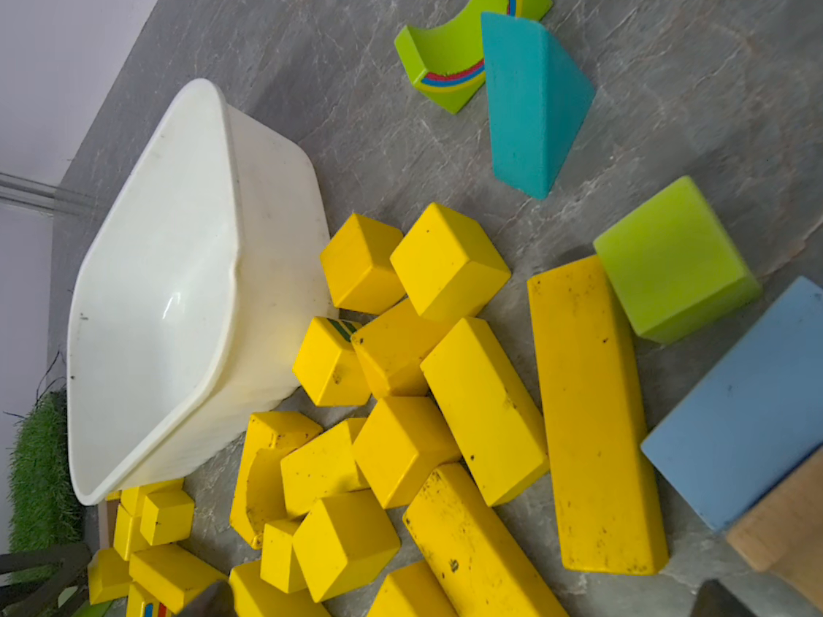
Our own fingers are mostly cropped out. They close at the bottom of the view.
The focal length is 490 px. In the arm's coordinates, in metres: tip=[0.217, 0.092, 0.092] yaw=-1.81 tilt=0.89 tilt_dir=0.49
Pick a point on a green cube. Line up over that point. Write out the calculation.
Green cube: at (672, 261)
Spot straight below the gripper: (607, 543)
Gap right in the picture: about 0.027 m
Gap up in the picture: about 0.074 m
Picture right, in the arm's axes = (cos(yaw), sin(yaw)) = (cos(-1.81), sin(-1.81)) = (-0.237, -0.972)
Picture up, in the arm's axes = (-sin(yaw), cos(yaw)) = (0.972, -0.237)
Move = gap right * picture right + gap up * picture up = 0.027 * (-0.237, -0.972) + 0.074 * (0.972, -0.237) = (0.066, -0.044) m
New position = tip + move = (0.217, 0.092) + (0.066, -0.044) = (0.283, 0.048) m
Distance to move = sqrt(0.066^2 + (-0.044)^2) = 0.079 m
Lined up already (within 0.02 m)? 0.079 >= 0.02, so no
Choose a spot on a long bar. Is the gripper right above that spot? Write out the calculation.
Long bar: at (505, 612)
Spot straight below the gripper: (607, 543)
Gap right in the picture: about -0.038 m
Gap up in the picture: about -0.027 m
Picture right, in the arm's axes = (cos(yaw), sin(yaw)) = (cos(-1.81), sin(-1.81)) = (-0.237, -0.972)
Picture up, in the arm's axes = (-sin(yaw), cos(yaw)) = (0.972, -0.237)
Move = gap right * picture right + gap up * picture up = -0.038 * (-0.237, -0.972) + (-0.027) * (0.972, -0.237) = (-0.017, 0.043) m
New position = tip + move = (0.217, 0.092) + (-0.017, 0.043) = (0.200, 0.135) m
Distance to move = sqrt((-0.017)^2 + 0.043^2) = 0.046 m
Lined up (within 0.02 m)? 0.046 >= 0.02, so no
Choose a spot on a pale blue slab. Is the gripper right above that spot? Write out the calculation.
Pale blue slab: at (771, 400)
Spot straight below the gripper: (607, 543)
Gap right in the picture: about 0.045 m
Gap up in the picture: about 0.040 m
Picture right, in the arm's axes = (cos(yaw), sin(yaw)) = (cos(-1.81), sin(-1.81)) = (-0.237, -0.972)
Picture up, in the arm's axes = (-sin(yaw), cos(yaw)) = (0.972, -0.237)
Move = gap right * picture right + gap up * picture up = 0.045 * (-0.237, -0.972) + 0.040 * (0.972, -0.237) = (0.028, -0.053) m
New position = tip + move = (0.217, 0.092) + (0.028, -0.053) = (0.245, 0.039) m
Distance to move = sqrt(0.028^2 + (-0.053)^2) = 0.060 m
Lined up (within 0.02 m)? 0.060 >= 0.02, so no
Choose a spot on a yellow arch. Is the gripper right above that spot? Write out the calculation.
Yellow arch: at (258, 475)
Spot straight below the gripper: (607, 543)
Gap right in the picture: about -0.186 m
Gap up in the picture: about 0.005 m
Picture right, in the arm's axes = (cos(yaw), sin(yaw)) = (cos(-1.81), sin(-1.81)) = (-0.237, -0.972)
Picture up, in the arm's axes = (-sin(yaw), cos(yaw)) = (0.972, -0.237)
Move = gap right * picture right + gap up * picture up = -0.186 * (-0.237, -0.972) + 0.005 * (0.972, -0.237) = (0.049, 0.180) m
New position = tip + move = (0.217, 0.092) + (0.049, 0.180) = (0.266, 0.272) m
Distance to move = sqrt(0.049^2 + 0.180^2) = 0.187 m
Lined up (within 0.02 m)? 0.187 >= 0.02, so no
